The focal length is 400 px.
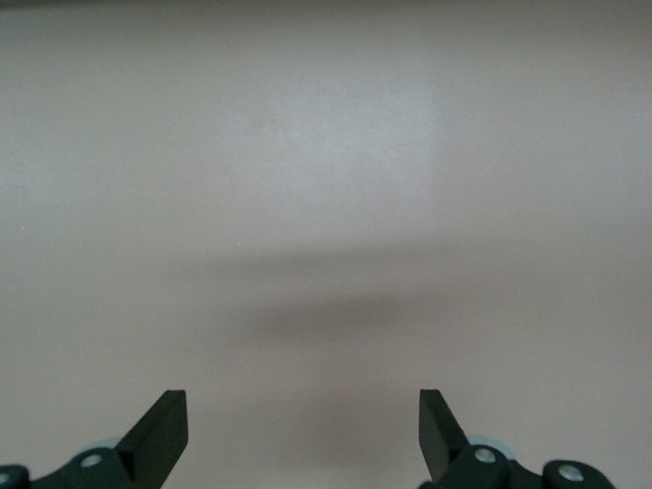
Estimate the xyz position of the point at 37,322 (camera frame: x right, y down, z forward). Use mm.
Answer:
(-423, 106, 567)

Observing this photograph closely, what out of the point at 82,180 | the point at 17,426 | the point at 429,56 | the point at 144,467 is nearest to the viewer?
the point at 144,467

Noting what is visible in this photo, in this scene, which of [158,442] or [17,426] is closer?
[158,442]

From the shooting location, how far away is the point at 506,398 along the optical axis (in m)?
0.562

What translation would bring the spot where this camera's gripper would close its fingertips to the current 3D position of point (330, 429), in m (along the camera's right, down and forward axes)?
(0.012, 0.203, 0.414)

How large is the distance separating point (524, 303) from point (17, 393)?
74.8 centimetres

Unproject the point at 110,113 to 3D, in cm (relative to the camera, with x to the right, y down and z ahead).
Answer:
(-29.1, -18.0, 52.2)

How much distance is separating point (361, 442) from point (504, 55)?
0.566 metres

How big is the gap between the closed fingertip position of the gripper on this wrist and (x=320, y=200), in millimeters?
389

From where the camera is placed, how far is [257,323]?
0.559m

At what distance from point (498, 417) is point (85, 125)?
70.4 cm

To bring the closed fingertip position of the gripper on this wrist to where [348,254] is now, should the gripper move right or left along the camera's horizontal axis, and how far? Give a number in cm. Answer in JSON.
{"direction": "right", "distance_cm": 3.7}

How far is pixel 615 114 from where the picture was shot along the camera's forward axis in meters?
0.505

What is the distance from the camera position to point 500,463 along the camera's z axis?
101 millimetres

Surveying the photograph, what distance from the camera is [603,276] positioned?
0.535 metres

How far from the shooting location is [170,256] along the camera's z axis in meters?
0.548

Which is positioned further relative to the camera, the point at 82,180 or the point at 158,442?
the point at 82,180

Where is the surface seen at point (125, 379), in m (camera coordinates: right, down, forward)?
(-0.299, 0.192, 0.576)

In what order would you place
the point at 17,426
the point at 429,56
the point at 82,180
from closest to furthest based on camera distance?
1. the point at 429,56
2. the point at 82,180
3. the point at 17,426

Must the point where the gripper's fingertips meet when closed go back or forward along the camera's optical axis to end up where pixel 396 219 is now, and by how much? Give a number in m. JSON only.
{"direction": "forward", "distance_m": 0.368}

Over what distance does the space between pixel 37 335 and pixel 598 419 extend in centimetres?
82.1

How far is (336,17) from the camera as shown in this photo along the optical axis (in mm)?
499

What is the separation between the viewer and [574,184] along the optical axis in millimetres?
519

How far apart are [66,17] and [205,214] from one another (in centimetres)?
30.5

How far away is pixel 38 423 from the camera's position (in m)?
0.589

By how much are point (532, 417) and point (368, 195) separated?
398mm
